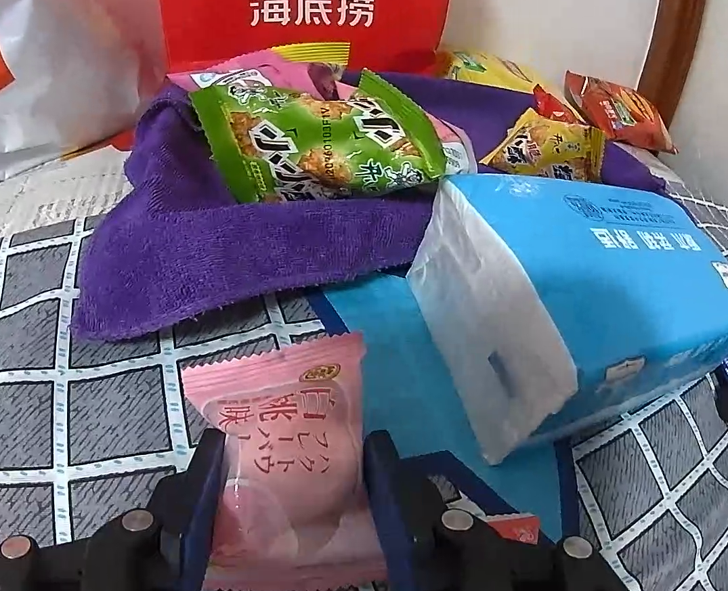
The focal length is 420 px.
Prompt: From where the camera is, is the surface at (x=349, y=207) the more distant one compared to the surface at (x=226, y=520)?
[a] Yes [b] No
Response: a

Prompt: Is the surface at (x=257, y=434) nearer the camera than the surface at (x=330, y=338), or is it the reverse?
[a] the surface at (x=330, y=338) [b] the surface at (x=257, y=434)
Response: b

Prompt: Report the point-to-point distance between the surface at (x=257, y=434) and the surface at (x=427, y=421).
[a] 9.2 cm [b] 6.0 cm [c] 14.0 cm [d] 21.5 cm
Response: b

